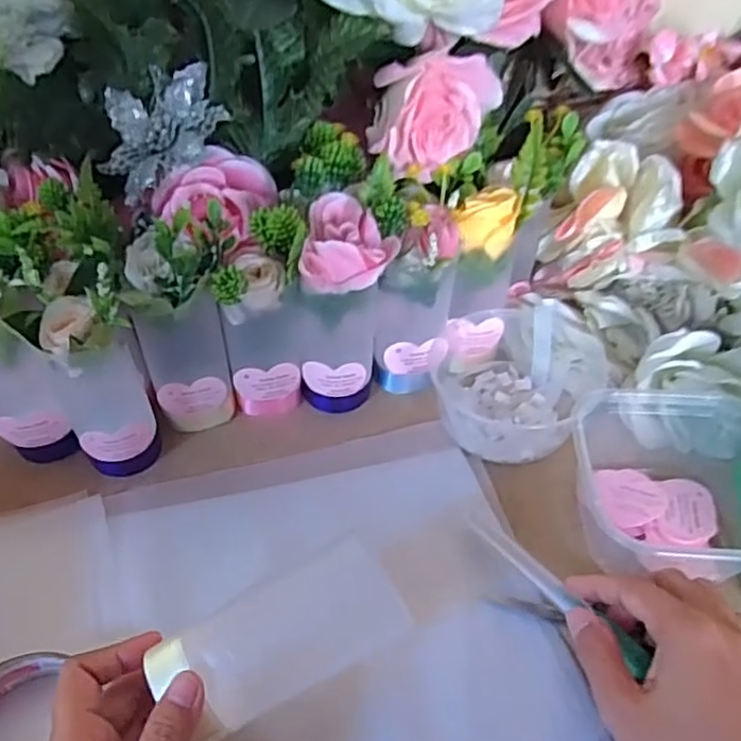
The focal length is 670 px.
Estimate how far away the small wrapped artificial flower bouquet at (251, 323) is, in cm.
44.5
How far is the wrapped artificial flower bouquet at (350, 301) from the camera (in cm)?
45.5
